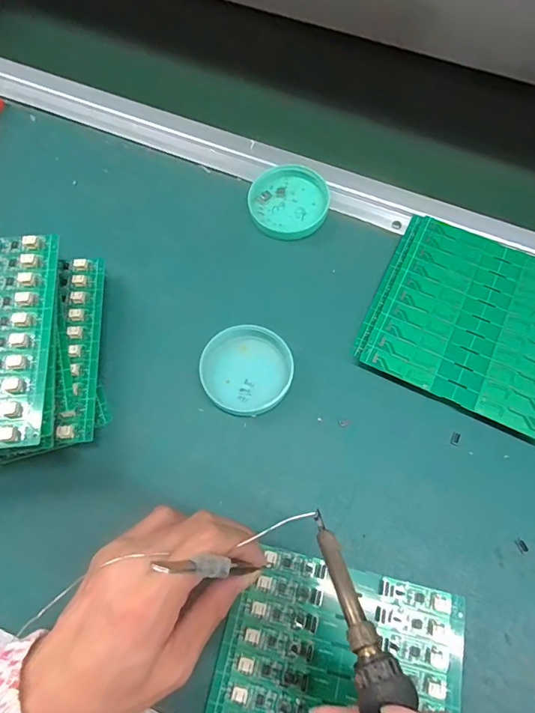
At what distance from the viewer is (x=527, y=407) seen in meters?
0.304

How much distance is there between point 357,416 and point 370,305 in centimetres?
9.2

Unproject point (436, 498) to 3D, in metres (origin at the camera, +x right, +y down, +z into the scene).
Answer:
(0.112, 0.094, 0.294)

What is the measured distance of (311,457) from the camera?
0.301 meters

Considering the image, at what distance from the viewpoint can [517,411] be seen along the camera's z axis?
0.303 metres

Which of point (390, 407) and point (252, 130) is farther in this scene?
point (252, 130)

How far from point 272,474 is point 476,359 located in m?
0.165

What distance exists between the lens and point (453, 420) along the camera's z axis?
31.1 cm

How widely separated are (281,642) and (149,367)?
0.194 meters

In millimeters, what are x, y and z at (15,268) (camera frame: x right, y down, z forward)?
(-160, -56, 282)

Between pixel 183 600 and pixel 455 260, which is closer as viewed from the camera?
pixel 183 600

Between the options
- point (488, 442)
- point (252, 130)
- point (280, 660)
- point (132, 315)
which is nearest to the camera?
point (280, 660)

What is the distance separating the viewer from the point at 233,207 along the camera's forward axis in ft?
1.248

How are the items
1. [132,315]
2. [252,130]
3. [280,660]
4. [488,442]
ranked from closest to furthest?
[280,660] < [488,442] < [132,315] < [252,130]

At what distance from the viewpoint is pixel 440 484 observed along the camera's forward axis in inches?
11.66

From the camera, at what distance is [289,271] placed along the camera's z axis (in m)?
0.363

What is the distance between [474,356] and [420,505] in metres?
0.112

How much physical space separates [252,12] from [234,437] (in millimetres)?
697

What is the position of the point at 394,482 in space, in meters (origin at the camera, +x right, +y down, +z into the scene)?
(0.084, 0.084, 0.296)

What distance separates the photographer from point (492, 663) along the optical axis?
25.8cm

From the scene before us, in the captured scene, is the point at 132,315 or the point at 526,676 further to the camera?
the point at 132,315

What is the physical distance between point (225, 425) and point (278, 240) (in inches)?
6.42

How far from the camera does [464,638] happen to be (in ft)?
0.852
